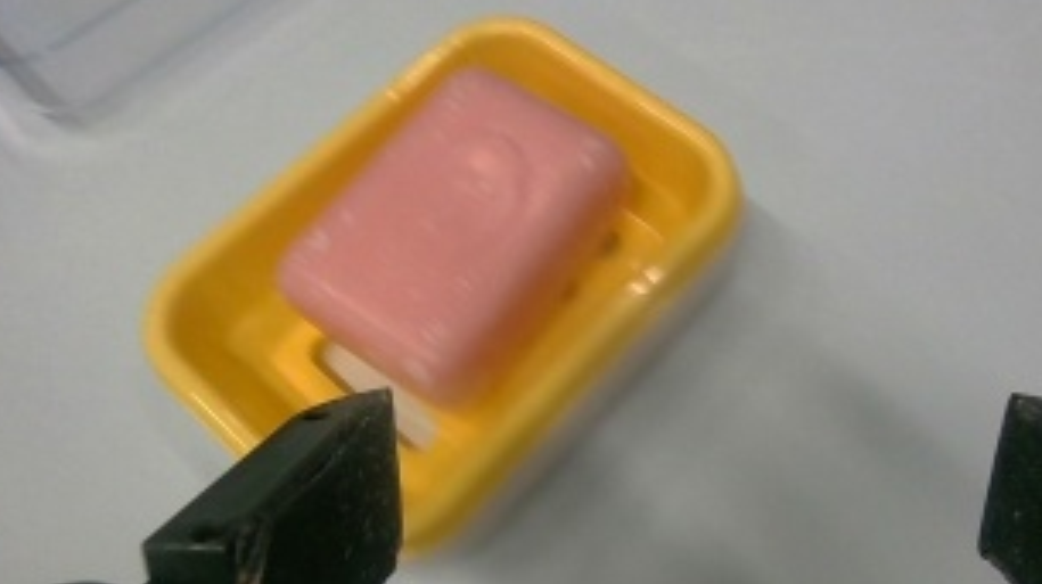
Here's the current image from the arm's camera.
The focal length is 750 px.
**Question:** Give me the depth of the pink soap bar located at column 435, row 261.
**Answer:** about 16.5 centimetres

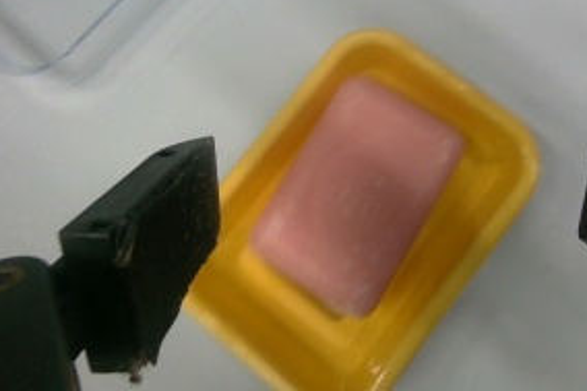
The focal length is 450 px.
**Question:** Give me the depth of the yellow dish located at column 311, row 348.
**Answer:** about 17.7 centimetres

